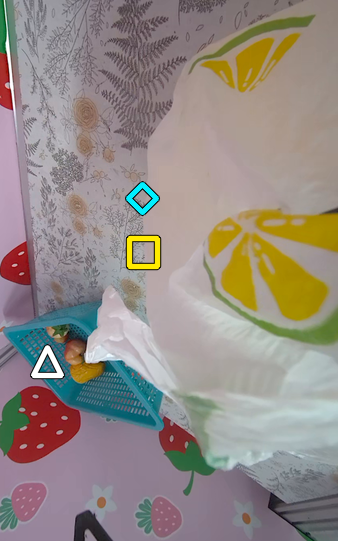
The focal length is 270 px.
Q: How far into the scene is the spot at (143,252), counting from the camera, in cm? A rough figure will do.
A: 43 cm, roughly.
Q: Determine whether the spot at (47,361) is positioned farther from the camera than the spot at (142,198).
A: Yes
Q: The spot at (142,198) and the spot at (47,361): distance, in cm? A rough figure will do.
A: That's roughly 54 cm.
